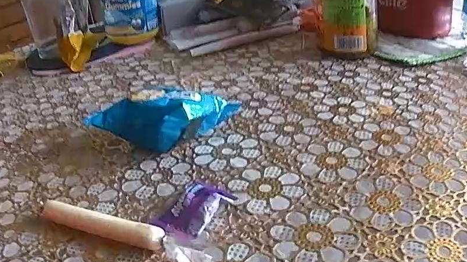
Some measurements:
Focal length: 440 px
Q: If I poke the right side of the purple wrapped candy at <194, 210>, as seen in the image, does it move closer to the black-lidded jar?
Options: no | yes
A: no
Q: To stack the purple wrapped candy at <194, 210> on top of the black-lidded jar, which way across the picture must the purple wrapped candy at <194, 210> be moved, left or right?
Options: left | right
A: right
